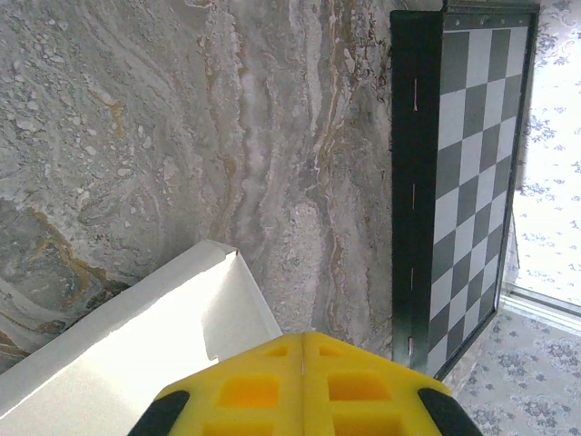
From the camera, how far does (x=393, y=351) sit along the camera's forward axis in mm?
378

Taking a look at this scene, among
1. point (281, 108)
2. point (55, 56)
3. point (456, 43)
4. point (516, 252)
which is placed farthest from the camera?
point (516, 252)

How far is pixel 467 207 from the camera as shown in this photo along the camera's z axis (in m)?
0.327

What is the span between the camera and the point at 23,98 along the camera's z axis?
12.9 cm

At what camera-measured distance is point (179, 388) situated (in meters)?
0.064

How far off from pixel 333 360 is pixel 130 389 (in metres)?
0.137

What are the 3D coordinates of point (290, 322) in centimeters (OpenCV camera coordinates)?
(-0.3, 7.6, 25.8)

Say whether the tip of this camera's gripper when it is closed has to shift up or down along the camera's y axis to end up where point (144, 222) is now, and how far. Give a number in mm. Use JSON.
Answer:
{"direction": "up", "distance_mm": 33}

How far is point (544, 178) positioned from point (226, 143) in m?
0.471

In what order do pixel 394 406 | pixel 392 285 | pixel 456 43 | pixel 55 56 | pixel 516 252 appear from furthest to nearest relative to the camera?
pixel 516 252 → pixel 392 285 → pixel 456 43 → pixel 55 56 → pixel 394 406

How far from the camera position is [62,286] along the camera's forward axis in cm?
15.2

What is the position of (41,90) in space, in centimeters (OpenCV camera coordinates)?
(-9.5, -4.8, 13.2)

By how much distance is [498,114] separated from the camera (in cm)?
32.7

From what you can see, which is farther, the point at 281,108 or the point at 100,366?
the point at 281,108

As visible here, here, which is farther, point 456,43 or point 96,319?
point 456,43

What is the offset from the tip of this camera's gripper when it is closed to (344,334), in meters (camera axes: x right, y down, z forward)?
(0.042, 0.066, 0.217)

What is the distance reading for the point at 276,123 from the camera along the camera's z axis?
0.687ft

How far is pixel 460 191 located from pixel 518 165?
24.5 cm

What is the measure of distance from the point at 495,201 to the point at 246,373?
0.377 metres

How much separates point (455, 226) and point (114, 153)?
278 mm

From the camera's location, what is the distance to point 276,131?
8.30 inches

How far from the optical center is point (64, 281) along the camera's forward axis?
152 millimetres

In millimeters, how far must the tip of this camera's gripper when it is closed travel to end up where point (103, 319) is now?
98

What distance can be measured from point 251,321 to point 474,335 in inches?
13.75

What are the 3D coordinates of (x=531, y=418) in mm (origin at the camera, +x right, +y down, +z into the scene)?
(409, 345, 609)

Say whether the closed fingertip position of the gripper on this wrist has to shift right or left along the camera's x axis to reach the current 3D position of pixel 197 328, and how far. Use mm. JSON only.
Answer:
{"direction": "left", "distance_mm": 48}

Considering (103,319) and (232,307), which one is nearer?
(103,319)
